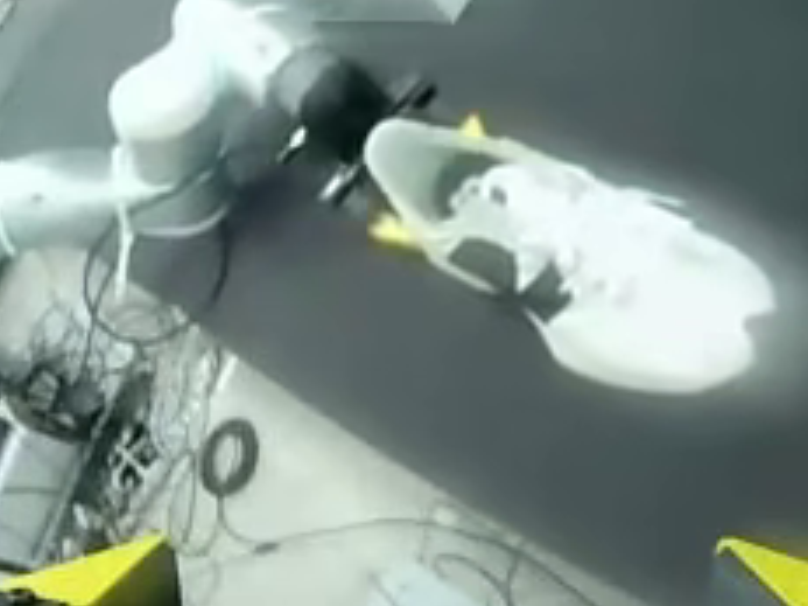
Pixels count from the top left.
the shoe grasp width (meters): 0.095
the shoe distance to camera (meters): 0.394
